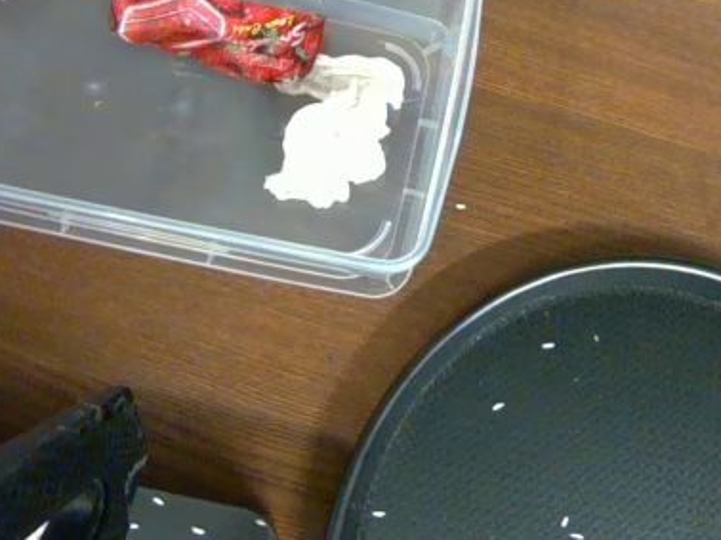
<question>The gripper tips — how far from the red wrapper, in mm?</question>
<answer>334</answer>
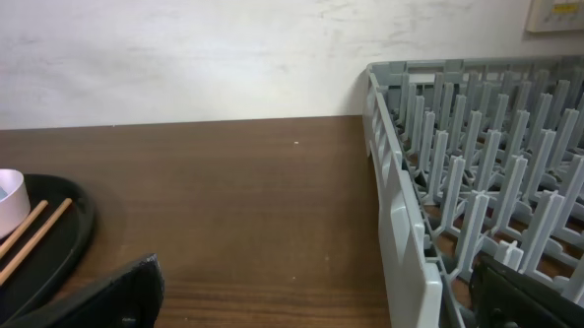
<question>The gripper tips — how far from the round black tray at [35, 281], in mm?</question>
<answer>352</answer>
